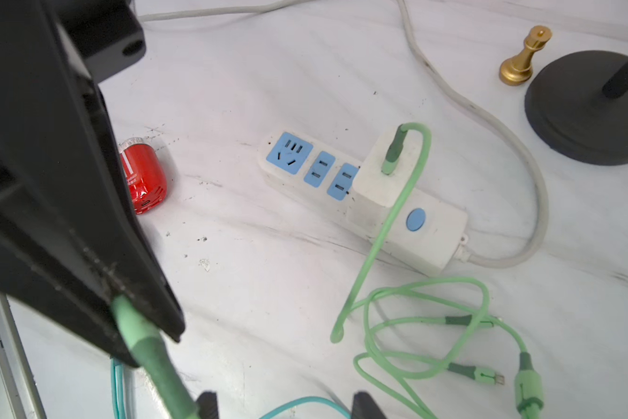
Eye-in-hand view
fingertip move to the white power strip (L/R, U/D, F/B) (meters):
0.030 to the right, then 0.007 up, then 0.211 forward
